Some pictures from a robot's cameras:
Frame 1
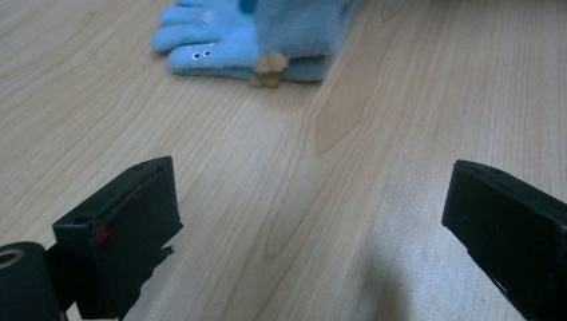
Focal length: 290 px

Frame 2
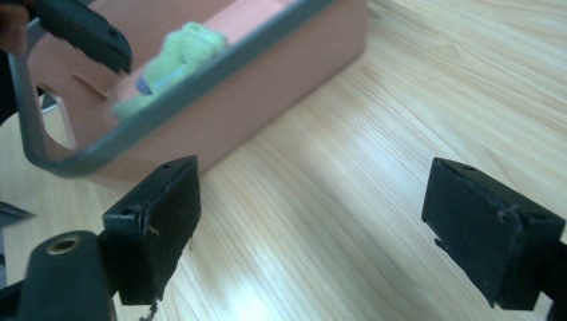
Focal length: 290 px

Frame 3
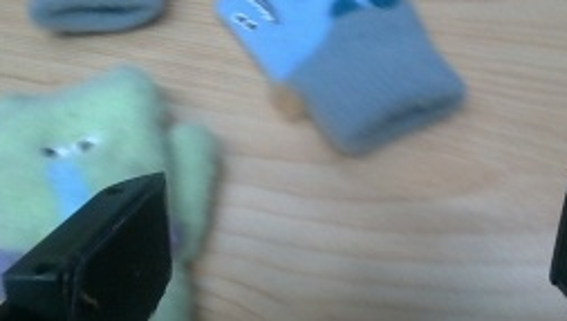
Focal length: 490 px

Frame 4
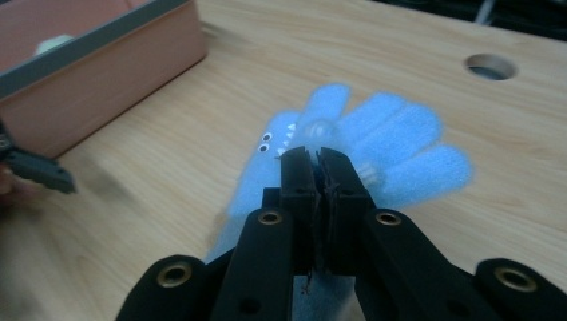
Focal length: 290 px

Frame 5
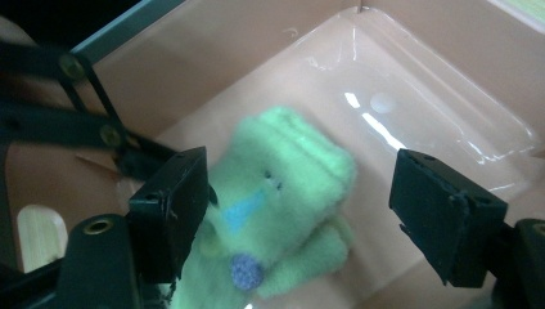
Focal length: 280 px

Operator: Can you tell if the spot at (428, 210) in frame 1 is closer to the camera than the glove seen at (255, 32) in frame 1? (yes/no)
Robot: Yes.
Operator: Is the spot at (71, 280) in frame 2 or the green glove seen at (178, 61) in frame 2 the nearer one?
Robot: The spot at (71, 280) in frame 2.
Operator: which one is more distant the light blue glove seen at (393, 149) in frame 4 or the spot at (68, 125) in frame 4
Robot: The spot at (68, 125) in frame 4.
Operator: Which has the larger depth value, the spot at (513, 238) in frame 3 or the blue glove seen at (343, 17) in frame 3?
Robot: The blue glove seen at (343, 17) in frame 3.
